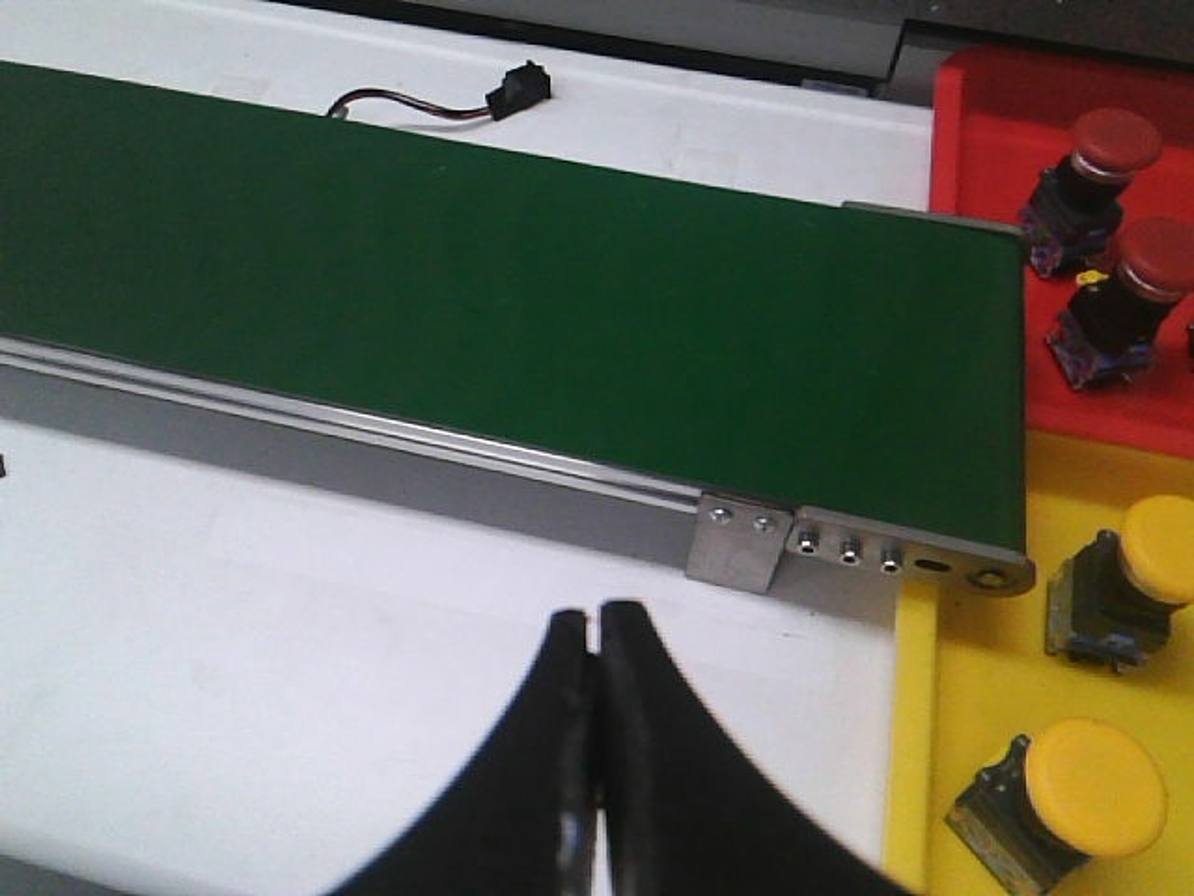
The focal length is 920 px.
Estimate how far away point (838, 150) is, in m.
0.519
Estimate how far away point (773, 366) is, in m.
0.349
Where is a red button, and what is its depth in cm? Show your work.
Location: (1116, 140)
Edges: (1075, 140), (1161, 140)
Apparent span = 1161 - 1075 = 86 px
True span ≈ 3.6 cm
Distance = focal length × true span / apparent span = 920 × 3.6 / 86 = 38.5 cm
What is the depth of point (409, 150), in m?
0.412
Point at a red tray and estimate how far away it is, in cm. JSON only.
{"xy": [1010, 103], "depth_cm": 52.0}
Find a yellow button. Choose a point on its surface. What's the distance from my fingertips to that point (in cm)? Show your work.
Where the fingertips would meet: at (614, 678), depth ≈ 11.7 cm
Yellow button: at (1096, 788), depth ≈ 26.0 cm
Ahead = object depth - fingertip depth = 26.0 - 11.7 = 14.3 cm
Right of the fingertips ≈ 13.8 cm
Down from the fingertips ≈ 6.9 cm
Total distance = √(ahead² + right² + down²) = √(14.3² + 13.8² + 6.9²) = 21.0 cm
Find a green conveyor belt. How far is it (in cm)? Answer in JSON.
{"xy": [793, 353], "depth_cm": 35.3}
